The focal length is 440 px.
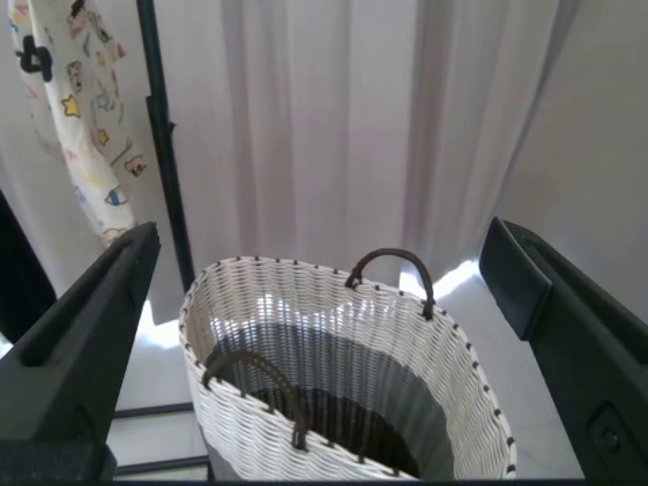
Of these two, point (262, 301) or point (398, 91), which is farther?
point (398, 91)

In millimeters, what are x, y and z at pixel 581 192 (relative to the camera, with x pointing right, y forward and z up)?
(629, 1123, 125)

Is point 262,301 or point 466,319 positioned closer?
point 262,301

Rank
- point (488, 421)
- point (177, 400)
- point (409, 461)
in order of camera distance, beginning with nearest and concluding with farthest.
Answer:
point (488, 421)
point (409, 461)
point (177, 400)

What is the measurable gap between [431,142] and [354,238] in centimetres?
35.0

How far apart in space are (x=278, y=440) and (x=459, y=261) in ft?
3.742

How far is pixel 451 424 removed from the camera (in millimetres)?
610

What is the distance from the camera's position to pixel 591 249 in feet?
3.613

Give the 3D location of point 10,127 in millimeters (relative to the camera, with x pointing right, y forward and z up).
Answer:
(-679, 882, 250)

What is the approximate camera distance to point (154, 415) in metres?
0.957

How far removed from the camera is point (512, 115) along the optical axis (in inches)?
49.43

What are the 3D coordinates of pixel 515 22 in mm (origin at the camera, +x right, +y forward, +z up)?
(462, 1098, 539)

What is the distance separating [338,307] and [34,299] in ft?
1.664

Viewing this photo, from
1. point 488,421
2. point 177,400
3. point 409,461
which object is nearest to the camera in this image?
point 488,421

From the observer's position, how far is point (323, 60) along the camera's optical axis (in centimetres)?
105.0

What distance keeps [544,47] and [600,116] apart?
0.242m

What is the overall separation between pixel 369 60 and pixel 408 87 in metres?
0.127

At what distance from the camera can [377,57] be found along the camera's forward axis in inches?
41.96

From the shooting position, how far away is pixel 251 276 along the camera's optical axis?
2.485ft

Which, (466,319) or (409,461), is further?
(466,319)

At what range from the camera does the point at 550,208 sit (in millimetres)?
1218

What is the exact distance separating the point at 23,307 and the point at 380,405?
0.628m

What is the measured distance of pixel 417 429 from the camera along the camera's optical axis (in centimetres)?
71.0
